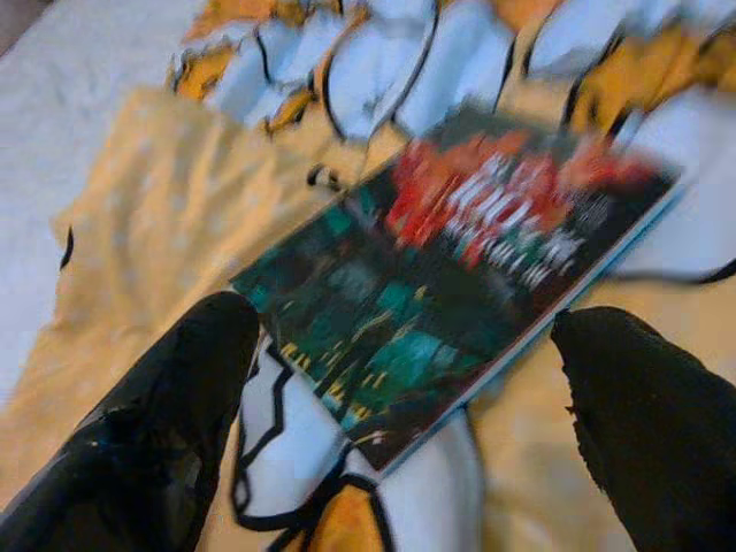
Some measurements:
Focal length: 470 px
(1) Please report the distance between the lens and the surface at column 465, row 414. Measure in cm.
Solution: 19.3cm
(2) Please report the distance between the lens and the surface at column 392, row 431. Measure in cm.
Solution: 18.7cm
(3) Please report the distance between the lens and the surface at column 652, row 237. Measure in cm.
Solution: 20.3cm
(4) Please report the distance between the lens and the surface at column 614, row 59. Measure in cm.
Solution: 26.3cm
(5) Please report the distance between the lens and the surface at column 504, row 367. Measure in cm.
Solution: 19.7cm
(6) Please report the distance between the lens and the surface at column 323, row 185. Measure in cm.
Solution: 28.9cm
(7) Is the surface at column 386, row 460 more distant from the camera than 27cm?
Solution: No
